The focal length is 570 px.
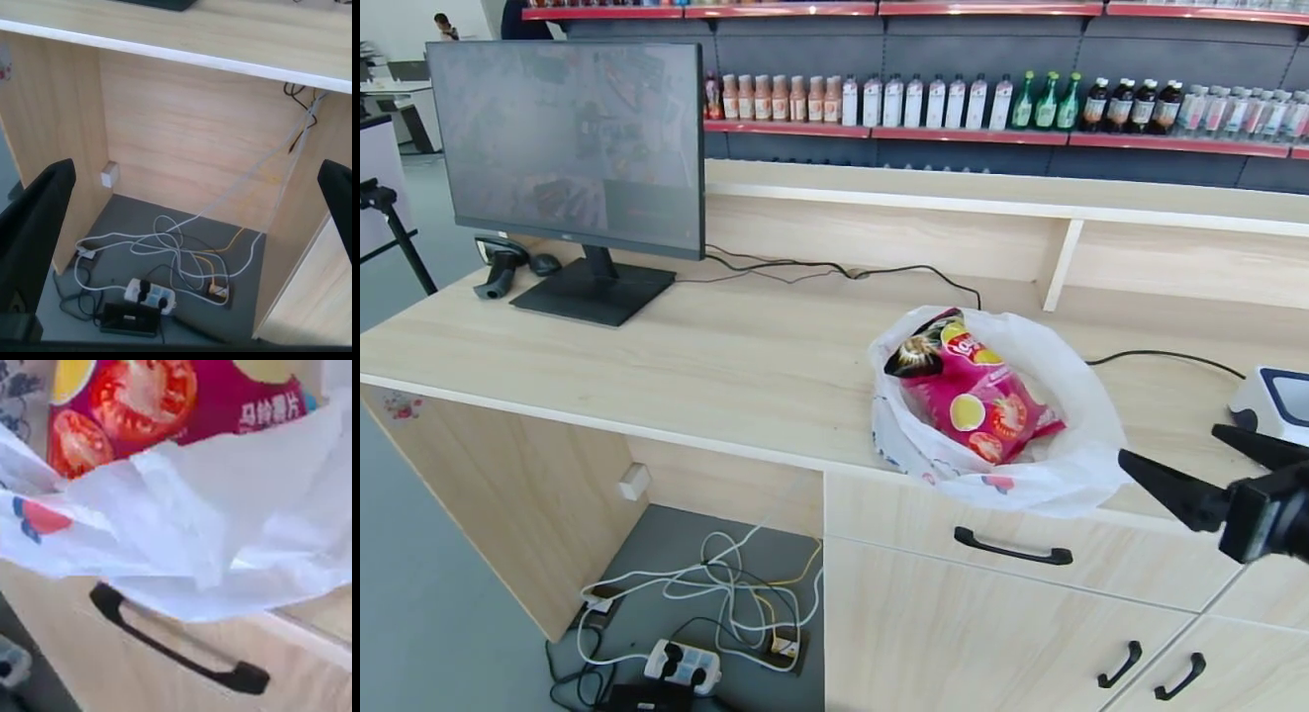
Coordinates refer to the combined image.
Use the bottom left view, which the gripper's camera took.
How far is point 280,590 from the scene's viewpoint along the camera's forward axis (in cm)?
26.6

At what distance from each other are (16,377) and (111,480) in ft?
0.690

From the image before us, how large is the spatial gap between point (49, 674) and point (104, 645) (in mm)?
862

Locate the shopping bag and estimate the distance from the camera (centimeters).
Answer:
[351,490], 25.4 centimeters

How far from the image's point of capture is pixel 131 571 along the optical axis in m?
0.267

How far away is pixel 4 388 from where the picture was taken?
35.9 centimetres

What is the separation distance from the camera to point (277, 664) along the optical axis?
0.332 meters

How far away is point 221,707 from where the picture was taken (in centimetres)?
46.0

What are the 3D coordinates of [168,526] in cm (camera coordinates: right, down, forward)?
(-0.2, -0.3, 19.6)

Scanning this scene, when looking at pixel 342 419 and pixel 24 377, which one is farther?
pixel 24 377

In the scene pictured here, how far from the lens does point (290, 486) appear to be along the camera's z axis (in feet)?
0.791

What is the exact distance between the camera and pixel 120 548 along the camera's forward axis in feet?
0.843

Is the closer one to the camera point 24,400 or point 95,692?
point 24,400

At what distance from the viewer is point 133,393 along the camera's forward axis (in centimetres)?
27.6

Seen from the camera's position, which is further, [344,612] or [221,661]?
[221,661]

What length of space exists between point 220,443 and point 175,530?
50 millimetres

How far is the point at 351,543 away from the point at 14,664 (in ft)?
3.895

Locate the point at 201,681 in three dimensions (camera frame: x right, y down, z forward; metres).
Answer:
(0.020, 0.113, 0.436)
